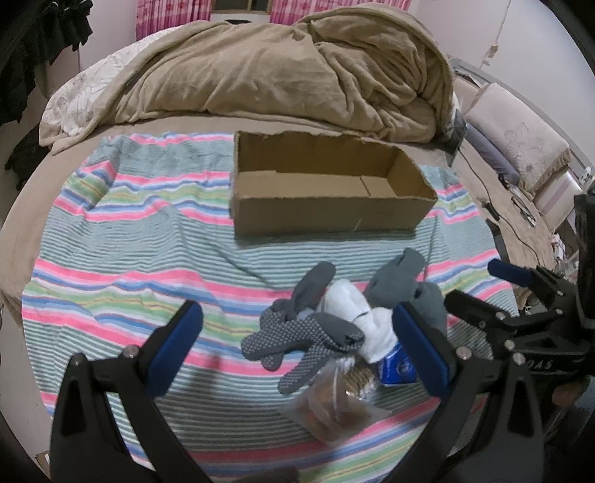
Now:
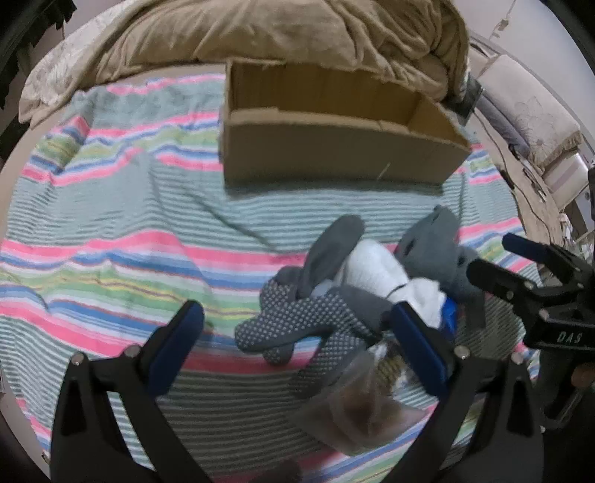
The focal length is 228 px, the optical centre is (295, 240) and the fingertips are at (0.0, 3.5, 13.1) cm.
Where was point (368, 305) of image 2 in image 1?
[336, 326]
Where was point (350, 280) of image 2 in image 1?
[326, 309]
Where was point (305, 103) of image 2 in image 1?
[297, 165]
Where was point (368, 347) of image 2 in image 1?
[338, 357]
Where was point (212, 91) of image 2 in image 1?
[223, 152]
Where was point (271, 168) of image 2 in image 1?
[269, 227]
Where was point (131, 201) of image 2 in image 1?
[162, 245]
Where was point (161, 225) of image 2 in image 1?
[188, 266]
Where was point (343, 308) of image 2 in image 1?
[317, 327]
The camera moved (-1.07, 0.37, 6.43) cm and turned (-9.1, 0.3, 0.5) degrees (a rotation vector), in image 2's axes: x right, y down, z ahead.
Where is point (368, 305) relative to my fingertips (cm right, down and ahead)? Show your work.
In image 1: (336, 326)
Lens distortion: too large to triangulate
Depth by eye ≈ 13.3 cm
Right of the camera ≈ 4.6 cm
Down from the camera ≈ 4.1 cm
Offset = (right, down, depth) − fingertips = (4.6, 4.1, 13.3) − (0.0, 3.5, 13.1) = (4.6, 0.6, 0.2) cm
Between the fingers? maybe
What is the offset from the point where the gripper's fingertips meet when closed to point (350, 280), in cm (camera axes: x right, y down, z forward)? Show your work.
In image 1: (326, 309)
Lens distortion: small
With the camera's turn undone = (326, 309) rotated by (9.1, -0.3, -0.5) degrees = (324, 271)
Disparity in x = 324 − 350 = -26 px
Pixels from centre = 324 − 295 = 29 px
Depth = (focal length × move right − pixels from centre × move ahead) / disparity = (228 × (-1.07) − 29 × 6.43) / (-26) = (-243.96 − 186.47) / (-26) = -430.43 / (-26) = 16.6 cm
Right of the camera ≈ 4.1 cm
Down from the camera ≈ 3.0 cm
Offset = (right, down, depth) − fingertips = (4.1, 3.0, 16.6) − (0.0, 3.5, 13.1) = (4.1, -0.5, 3.5) cm
Between the fingers? no
